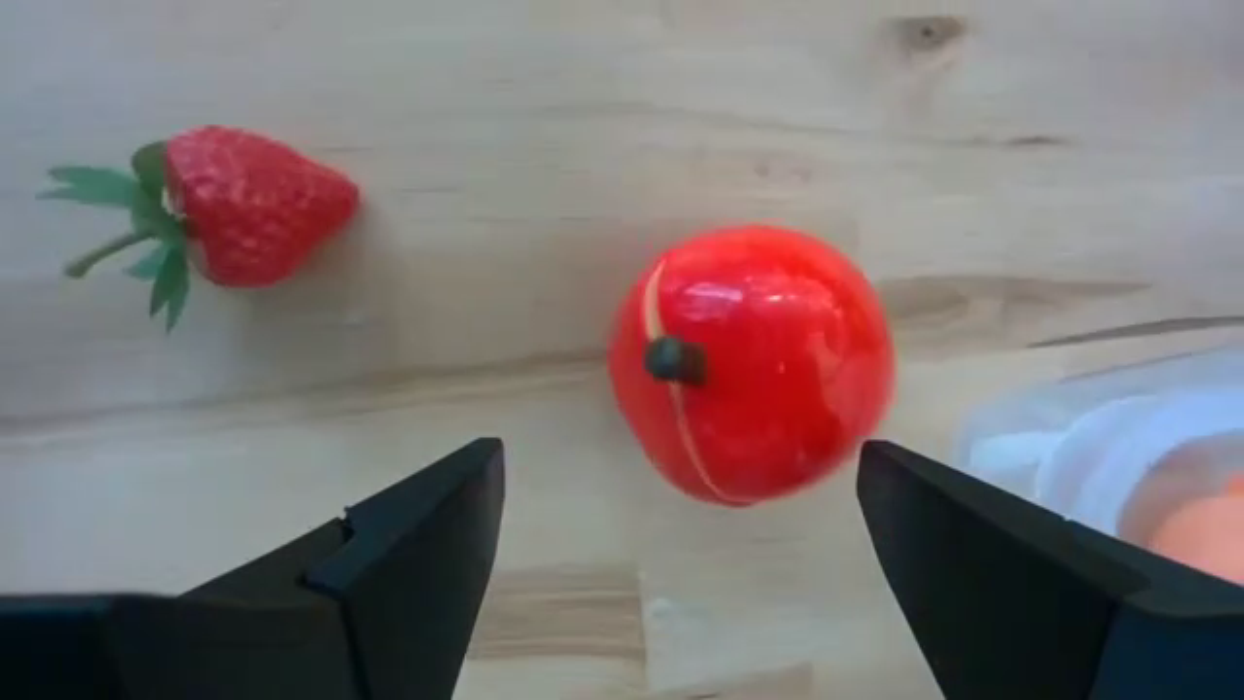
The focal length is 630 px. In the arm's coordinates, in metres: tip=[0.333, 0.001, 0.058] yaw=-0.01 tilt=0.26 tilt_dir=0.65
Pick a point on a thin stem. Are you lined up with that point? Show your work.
Thin stem: at (74, 271)
Spot straight below the gripper: (665, 443)
Gap right in the image ≈ -0.124 m
Gap up in the image ≈ 0.033 m
Image right, in the arm's axes = (cos(yaw), sin(yaw)) = (cos(-0.01), sin(-0.01)) = (1.000, -0.010)
Image up, in the arm's axes = (-sin(yaw), cos(yaw)) = (0.010, 1.000)
Move = gap right × image right + gap up × image up = -0.124 × (1.000, -0.010) + 0.033 × (0.010, 1.000) = (-0.124, 0.034) m
New position = tip + move = (0.333, 0.001) + (-0.124, 0.034) = (0.209, 0.035) m
Length of the move = √((-0.124)² + 0.034²) = 0.129 m
Lined up (within 0.02 m)? 0.129 ≥ 0.02, so no
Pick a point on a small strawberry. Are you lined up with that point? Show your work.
Small strawberry: at (261, 203)
Spot straight below the gripper: (665, 443)
Gap right in the image ≈ -0.074 m
Gap up in the image ≈ 0.046 m
Image right, in the arm's axes = (cos(yaw), sin(yaw)) = (cos(-0.01), sin(-0.01)) = (1.000, -0.010)
Image up, in the arm's axes = (-sin(yaw), cos(yaw)) = (0.010, 1.000)
Move = gap right × image right + gap up × image up = -0.074 × (1.000, -0.010) + 0.046 × (0.010, 1.000) = (-0.074, 0.047) m
New position = tip + move = (0.333, 0.001) + (-0.074, 0.047) = (0.259, 0.048) m
Length of the move = √((-0.074)² + 0.047²) = 0.088 m
Lined up (within 0.02 m)? 0.088 ≥ 0.02, so no
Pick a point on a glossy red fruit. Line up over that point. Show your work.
Glossy red fruit: at (749, 350)
Spot straight below the gripper: (665, 443)
Gap right in the image ≈ 0.014 m
Gap up in the image ≈ 0.019 m
Image right, in the arm's axes = (cos(yaw), sin(yaw)) = (cos(-0.01), sin(-0.01)) = (1.000, -0.010)
Image up, in the arm's axes = (-sin(yaw), cos(yaw)) = (0.010, 1.000)
Move = gap right × image right + gap up × image up = 0.014 × (1.000, -0.010) + 0.019 × (0.010, 1.000) = (0.014, 0.019) m
New position = tip + move = (0.333, 0.001) + (0.014, 0.019) = (0.347, 0.020) m
Length of the move = √(0.014² + 0.019²) = 0.024 m
Lined up before the move (within 0.02 m)? 0.024 ≥ 0.02, so no
